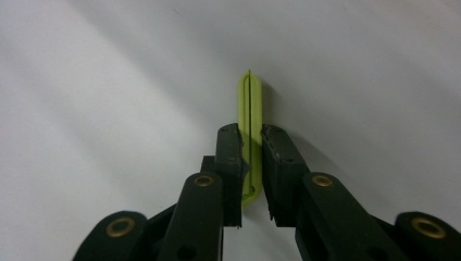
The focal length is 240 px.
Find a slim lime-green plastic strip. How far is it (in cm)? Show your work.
Location: (250, 99)
Opposite edges: (250, 71), (250, 201)
Span in the image = 201 - 71 = 130 px
True span ≈ 5.0 cm
Distance = focal length · true span / span in the image = 240 · 5.0 / 130 = 9.2 cm
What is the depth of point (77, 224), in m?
0.118
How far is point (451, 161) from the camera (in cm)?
11.3
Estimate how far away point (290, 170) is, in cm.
7.3
